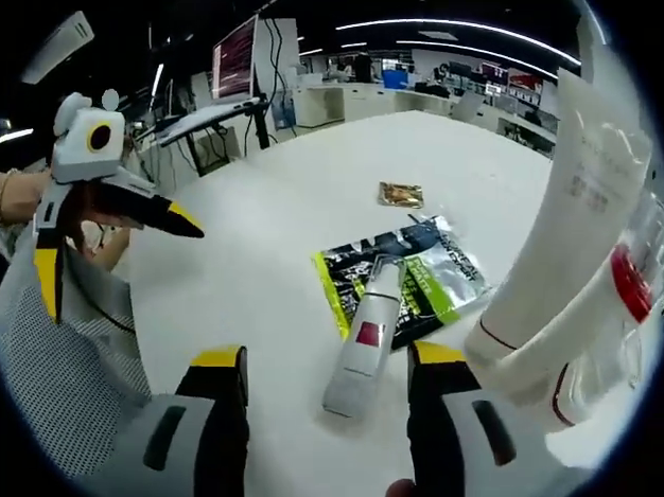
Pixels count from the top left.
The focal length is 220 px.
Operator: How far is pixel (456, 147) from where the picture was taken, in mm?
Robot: Pixel (456, 147) sits about 474 mm away.
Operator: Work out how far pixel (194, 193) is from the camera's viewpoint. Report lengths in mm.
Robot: About 376 mm from the camera.
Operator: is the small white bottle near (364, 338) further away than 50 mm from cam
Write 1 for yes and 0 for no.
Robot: 1
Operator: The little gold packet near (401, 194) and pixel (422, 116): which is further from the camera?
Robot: That would be pixel (422, 116).
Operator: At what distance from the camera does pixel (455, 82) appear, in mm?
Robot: The camera is 3448 mm from pixel (455, 82).
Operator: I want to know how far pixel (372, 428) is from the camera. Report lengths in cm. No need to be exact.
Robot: Around 11 cm.
